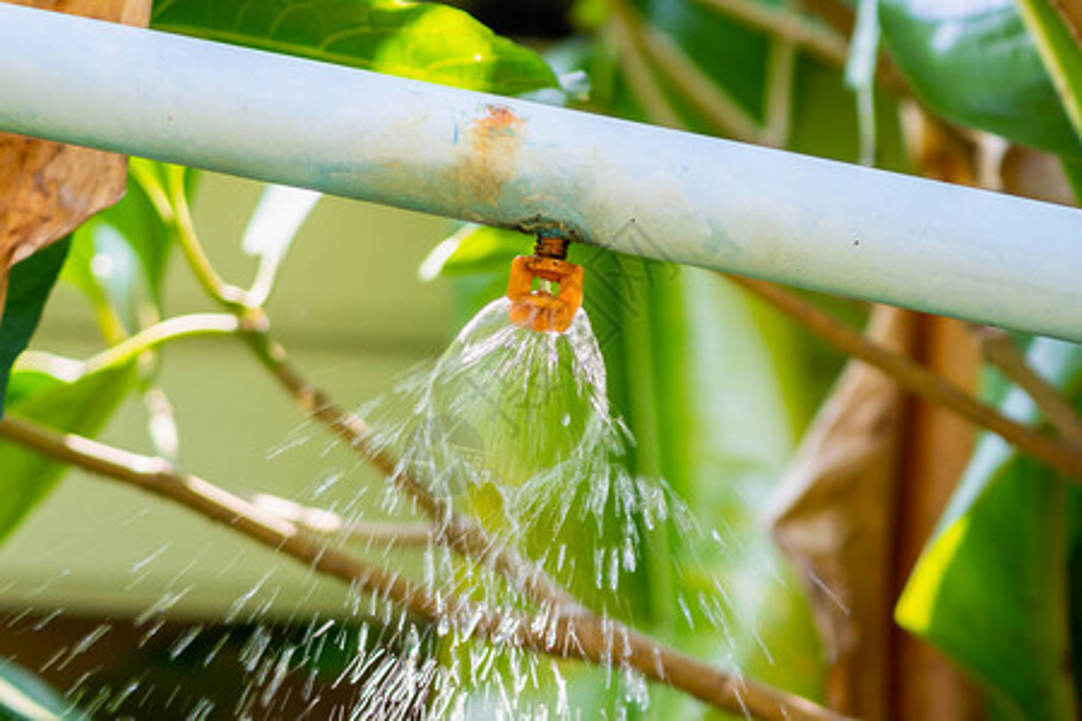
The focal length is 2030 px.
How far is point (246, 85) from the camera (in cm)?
35.5
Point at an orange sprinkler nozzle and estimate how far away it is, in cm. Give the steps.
Position in the image: (544, 301)
Endpoints: (537, 255), (551, 330)
Apparent size = sqrt((551 - 537)^2 + (330 - 255)^2) = 76 px
Actual size ≈ 1.5 cm
Distance = focal length * actual size / apparent size = 2030 * 1.5 / 76 = 40.1 cm
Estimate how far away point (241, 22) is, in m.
0.510
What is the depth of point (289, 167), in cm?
35.9
